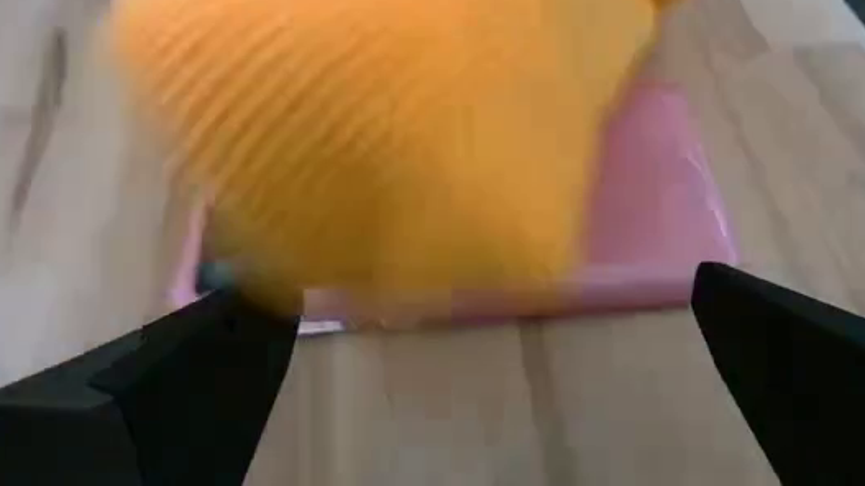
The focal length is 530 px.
To get the pink case located at (657, 212) out of the picture by the longest sideways route, do I slide it left or right?
Answer:
Left.
Which side edge, right or left, would the pink case located at (657, 212) leave the frame through if it took the longest horizontal path out?
Answer:
Left.
